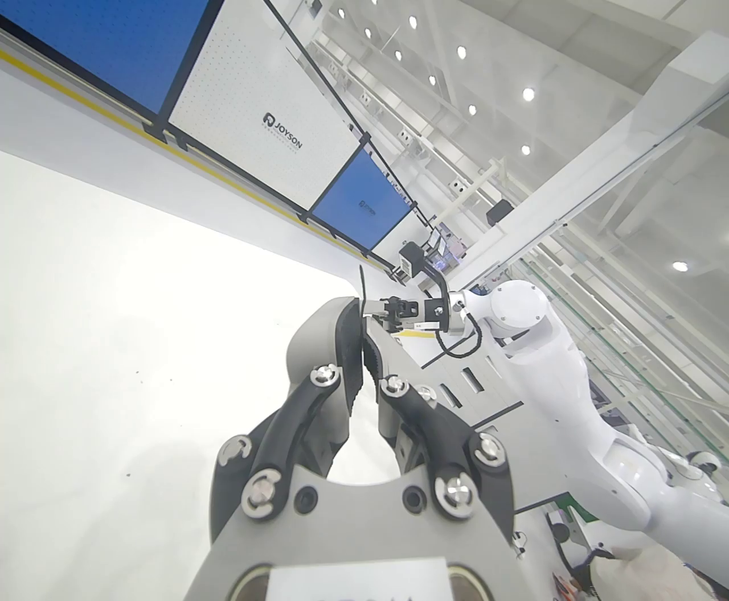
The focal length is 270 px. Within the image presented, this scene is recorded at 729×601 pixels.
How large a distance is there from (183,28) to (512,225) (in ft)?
11.610

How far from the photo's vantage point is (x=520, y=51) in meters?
3.381

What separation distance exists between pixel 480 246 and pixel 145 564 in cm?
399.2

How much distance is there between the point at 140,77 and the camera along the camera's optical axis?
1.456 meters

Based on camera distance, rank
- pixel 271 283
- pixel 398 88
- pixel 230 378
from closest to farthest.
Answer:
pixel 230 378, pixel 271 283, pixel 398 88

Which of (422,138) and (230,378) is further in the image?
(422,138)

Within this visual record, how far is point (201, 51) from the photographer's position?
145.0 cm

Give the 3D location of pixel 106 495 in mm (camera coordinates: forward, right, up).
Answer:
(180, -185, -129)

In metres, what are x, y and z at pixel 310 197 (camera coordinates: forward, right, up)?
(2.404, -0.485, 1.126)

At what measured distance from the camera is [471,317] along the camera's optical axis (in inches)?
14.71

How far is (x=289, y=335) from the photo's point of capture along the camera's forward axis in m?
0.455

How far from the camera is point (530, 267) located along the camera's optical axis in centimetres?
469.4

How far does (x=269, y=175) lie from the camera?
2.135 m

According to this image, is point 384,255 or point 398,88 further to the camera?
point 398,88

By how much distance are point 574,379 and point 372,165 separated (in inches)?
98.71

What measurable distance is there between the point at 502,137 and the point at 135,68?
5143 millimetres

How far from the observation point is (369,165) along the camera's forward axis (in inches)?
92.40

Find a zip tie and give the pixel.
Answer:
(364, 289)
